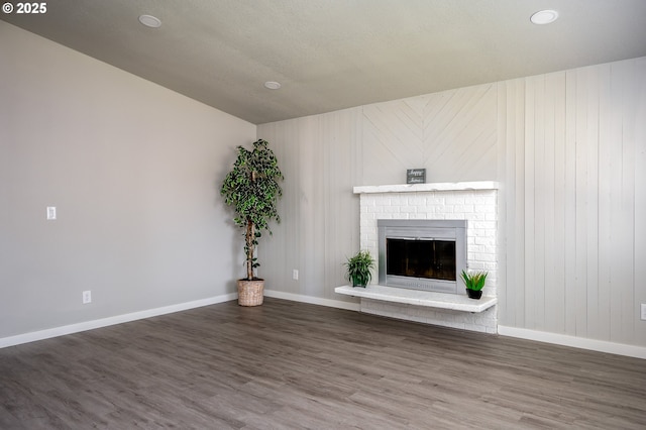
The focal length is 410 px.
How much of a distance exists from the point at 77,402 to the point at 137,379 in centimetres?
39

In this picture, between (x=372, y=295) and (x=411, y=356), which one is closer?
(x=411, y=356)

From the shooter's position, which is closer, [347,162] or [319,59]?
[319,59]

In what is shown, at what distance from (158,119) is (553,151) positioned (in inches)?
159

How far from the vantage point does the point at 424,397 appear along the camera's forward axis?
8.07 feet

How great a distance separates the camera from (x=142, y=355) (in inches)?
127

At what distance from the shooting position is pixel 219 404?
2383 mm

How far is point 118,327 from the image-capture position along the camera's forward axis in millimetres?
4055

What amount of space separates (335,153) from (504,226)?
211 cm

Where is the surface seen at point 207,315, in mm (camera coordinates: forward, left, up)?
(4547, 1285, -1117)

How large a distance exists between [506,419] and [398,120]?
3.07m

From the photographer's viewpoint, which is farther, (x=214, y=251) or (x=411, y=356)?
(x=214, y=251)

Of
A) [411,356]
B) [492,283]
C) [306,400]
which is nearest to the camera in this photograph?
[306,400]

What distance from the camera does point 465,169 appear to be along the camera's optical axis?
3.96 meters

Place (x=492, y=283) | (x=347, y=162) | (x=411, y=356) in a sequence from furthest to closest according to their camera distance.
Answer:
(x=347, y=162), (x=492, y=283), (x=411, y=356)

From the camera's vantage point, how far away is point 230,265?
546cm

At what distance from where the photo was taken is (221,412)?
2283mm

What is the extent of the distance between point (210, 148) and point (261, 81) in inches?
53.0

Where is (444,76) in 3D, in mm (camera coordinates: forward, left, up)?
(3746, -1114, 1271)

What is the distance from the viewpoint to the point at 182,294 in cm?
486

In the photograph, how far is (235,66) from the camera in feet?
13.0

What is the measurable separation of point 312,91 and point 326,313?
2.47 meters

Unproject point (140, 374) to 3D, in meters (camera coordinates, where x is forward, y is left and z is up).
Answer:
(2.82, 1.26, -1.10)
